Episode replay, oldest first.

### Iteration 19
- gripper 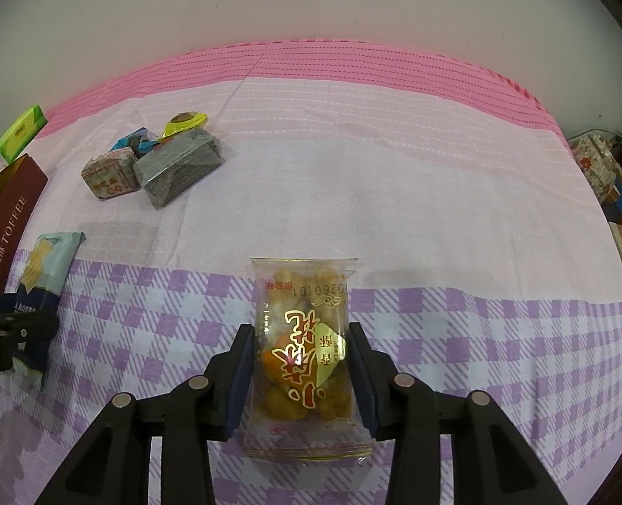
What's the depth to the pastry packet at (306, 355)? 100 millimetres
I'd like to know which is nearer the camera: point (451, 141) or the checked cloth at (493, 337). the checked cloth at (493, 337)
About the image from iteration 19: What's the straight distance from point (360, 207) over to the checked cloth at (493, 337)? 113 millimetres
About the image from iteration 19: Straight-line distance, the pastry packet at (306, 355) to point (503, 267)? 138 millimetres

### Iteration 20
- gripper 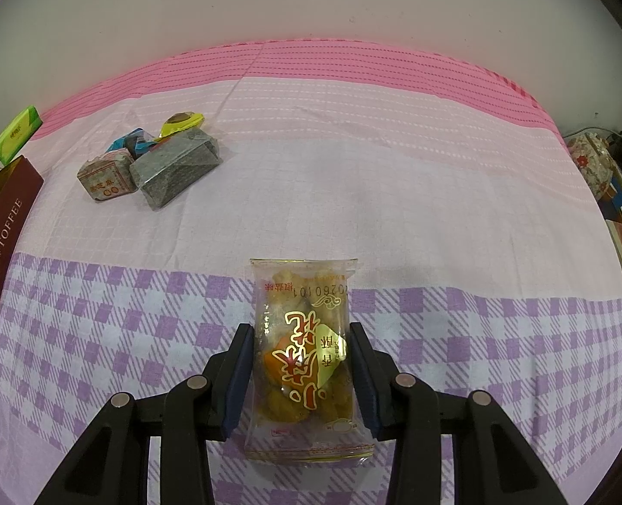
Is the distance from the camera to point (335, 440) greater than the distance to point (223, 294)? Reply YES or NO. NO

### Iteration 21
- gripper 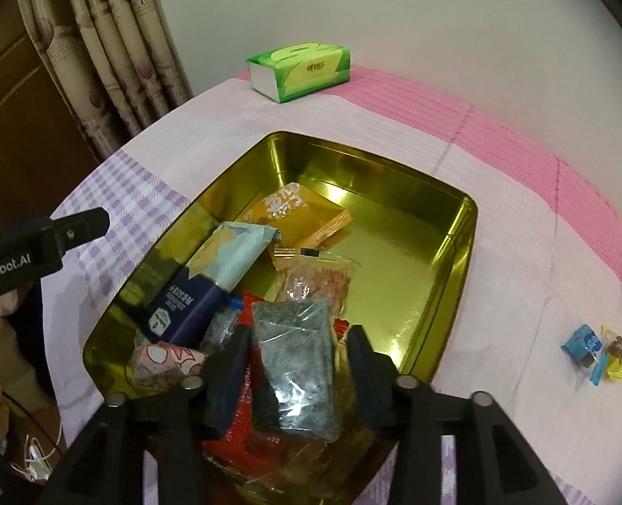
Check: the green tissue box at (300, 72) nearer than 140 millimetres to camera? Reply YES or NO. NO

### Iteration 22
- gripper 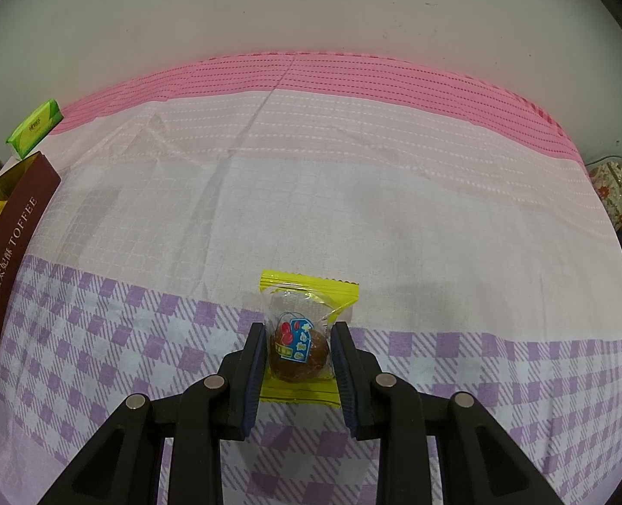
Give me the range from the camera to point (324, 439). 96 millimetres
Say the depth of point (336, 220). 159 millimetres
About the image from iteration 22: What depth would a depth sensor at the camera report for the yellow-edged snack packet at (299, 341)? 103 millimetres
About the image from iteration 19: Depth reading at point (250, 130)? 202 millimetres
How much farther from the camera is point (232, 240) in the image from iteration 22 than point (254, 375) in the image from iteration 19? 51 millimetres
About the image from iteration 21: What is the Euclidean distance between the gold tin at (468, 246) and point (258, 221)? 139 millimetres
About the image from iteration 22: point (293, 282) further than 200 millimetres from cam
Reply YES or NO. NO
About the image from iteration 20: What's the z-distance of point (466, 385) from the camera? 107 millimetres
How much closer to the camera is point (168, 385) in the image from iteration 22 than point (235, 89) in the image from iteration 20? 136 millimetres
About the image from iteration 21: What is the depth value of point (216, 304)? 154 millimetres
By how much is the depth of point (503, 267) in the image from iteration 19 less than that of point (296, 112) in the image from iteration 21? 177 millimetres
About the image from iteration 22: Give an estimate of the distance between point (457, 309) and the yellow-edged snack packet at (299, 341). 90 millimetres
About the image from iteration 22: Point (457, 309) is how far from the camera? 129 millimetres
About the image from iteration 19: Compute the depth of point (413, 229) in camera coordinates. 153 millimetres
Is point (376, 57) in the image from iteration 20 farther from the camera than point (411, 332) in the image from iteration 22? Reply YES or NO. YES
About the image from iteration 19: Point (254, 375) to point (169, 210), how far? 123 millimetres
